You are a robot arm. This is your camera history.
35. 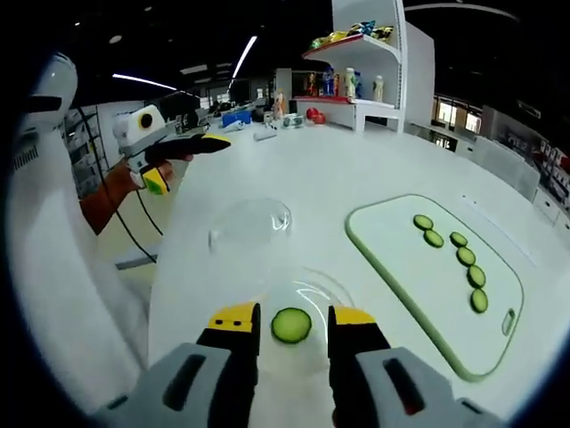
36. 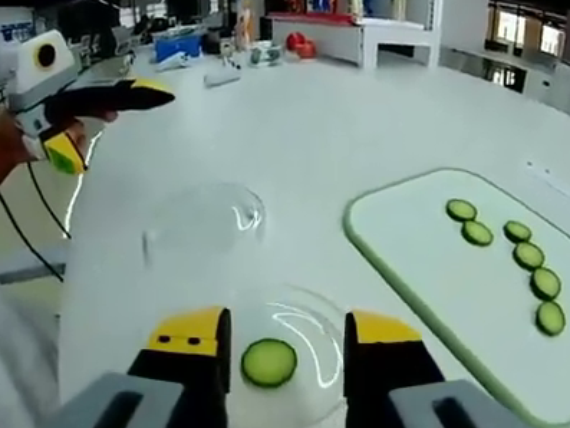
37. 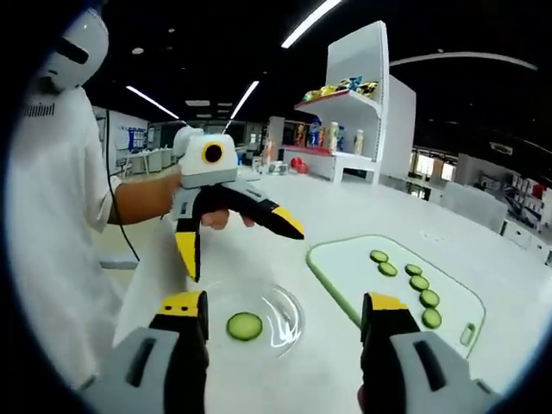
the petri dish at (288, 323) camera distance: 6.0 inches
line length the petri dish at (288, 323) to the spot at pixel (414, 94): 161.4 inches
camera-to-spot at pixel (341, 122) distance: 48.7 inches
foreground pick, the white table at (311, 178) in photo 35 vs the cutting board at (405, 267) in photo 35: The cutting board
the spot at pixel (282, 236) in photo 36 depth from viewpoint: 10.2 inches
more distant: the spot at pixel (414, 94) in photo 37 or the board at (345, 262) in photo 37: The spot at pixel (414, 94) in photo 37
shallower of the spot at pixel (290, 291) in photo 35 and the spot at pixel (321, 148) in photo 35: The spot at pixel (290, 291) in photo 35
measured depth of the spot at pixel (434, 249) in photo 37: 11.8 inches
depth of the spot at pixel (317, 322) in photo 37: 6.1 inches
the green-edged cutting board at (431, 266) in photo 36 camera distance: 8.5 inches
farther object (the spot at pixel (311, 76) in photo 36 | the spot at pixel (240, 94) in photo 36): The spot at pixel (311, 76) in photo 36
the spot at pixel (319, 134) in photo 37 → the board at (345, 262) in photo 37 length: 41.6 inches
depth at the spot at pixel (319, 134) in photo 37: 44.5 inches
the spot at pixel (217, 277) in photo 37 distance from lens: 8.0 inches
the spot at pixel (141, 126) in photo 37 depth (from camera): 177.2 inches
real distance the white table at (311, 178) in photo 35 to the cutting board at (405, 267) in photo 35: 9.7 inches
